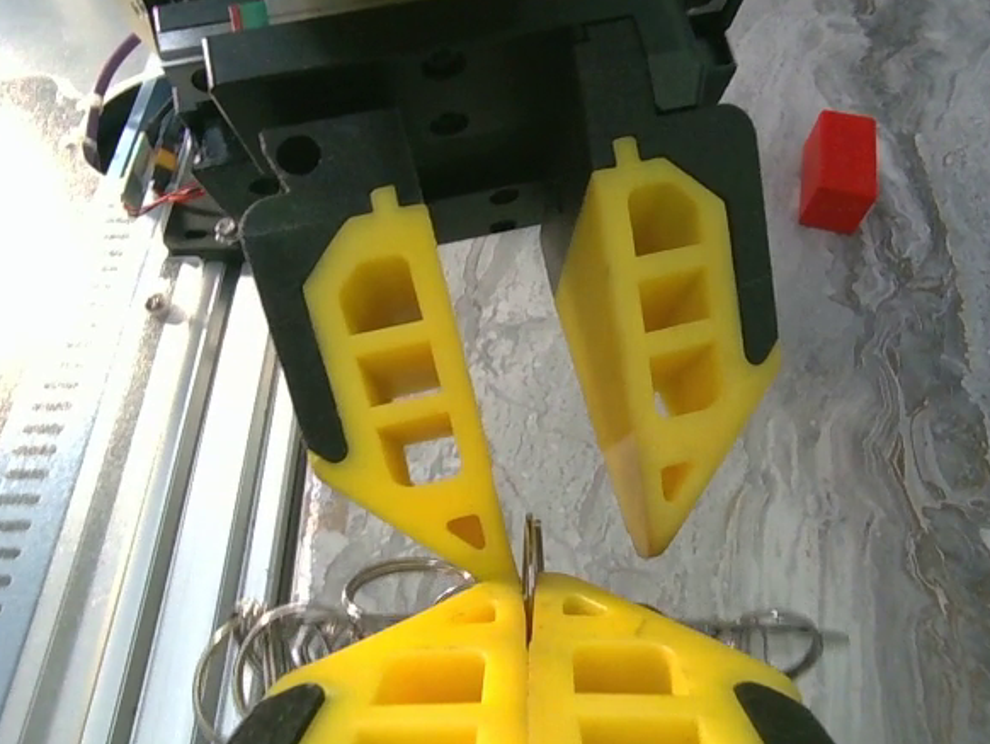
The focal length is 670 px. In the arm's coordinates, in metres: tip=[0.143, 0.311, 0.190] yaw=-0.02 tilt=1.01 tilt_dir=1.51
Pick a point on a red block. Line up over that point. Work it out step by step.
Red block: at (837, 198)
Where the gripper would land: (506, 716)
Error right in the picture: about 0.169 m
Error up in the picture: about 0.227 m
Picture right, in the arm's axes = (cos(yaw), sin(yaw)) = (cos(-0.02), sin(-0.02)) = (1.000, -0.020)
Picture up, in the arm's axes = (-sin(yaw), cos(yaw)) = (0.020, 1.000)
Move = error right * picture right + error up * picture up = 0.169 * (1.000, -0.020) + 0.227 * (0.020, 1.000) = (0.174, 0.224) m
Goal = tip + move = (0.143, 0.311) + (0.174, 0.224) = (0.317, 0.535) m
Distance to move = sqrt(0.174^2 + 0.224^2) = 0.284 m
Lined up already (within 0.02 m)? 0.284 >= 0.02, so no
